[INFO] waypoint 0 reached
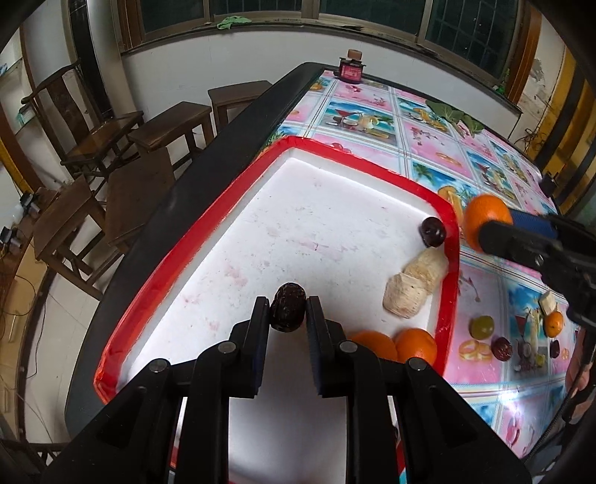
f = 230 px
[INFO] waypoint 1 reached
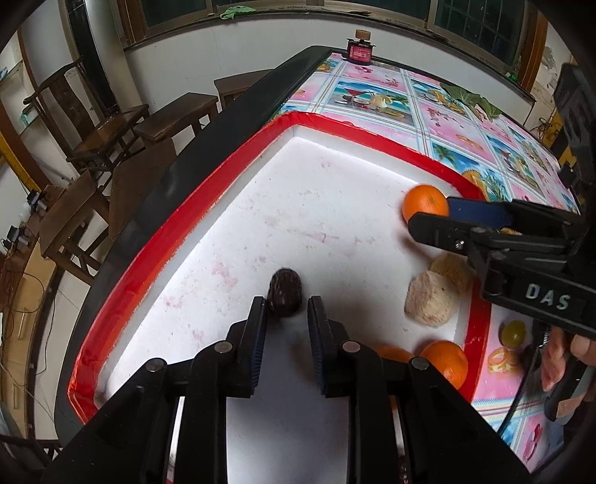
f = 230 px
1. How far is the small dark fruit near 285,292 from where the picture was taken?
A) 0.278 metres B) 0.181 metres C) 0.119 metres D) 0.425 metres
C
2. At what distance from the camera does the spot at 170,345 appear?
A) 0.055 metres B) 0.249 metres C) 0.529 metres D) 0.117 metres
D
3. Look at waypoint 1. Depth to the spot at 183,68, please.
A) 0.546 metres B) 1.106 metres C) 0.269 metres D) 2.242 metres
B
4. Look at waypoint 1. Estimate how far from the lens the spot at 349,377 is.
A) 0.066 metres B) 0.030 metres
A
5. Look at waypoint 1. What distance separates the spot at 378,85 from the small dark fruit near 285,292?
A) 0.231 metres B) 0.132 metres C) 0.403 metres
C
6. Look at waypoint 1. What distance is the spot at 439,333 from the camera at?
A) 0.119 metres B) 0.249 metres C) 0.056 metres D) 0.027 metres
A
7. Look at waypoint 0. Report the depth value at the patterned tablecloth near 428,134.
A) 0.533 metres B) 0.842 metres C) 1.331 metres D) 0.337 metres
D
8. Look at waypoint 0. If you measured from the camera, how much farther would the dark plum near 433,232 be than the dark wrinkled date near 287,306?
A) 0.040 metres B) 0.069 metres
B
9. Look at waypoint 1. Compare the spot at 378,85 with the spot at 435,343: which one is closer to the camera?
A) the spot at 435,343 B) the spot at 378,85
A
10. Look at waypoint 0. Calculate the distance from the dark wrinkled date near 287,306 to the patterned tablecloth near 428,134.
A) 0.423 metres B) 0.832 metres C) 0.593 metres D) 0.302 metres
A
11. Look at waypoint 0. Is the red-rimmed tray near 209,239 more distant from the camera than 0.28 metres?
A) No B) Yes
A
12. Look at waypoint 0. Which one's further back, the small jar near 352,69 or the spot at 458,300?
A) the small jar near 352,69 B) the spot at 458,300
A
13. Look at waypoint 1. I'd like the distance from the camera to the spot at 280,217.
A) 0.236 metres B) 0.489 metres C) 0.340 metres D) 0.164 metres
D
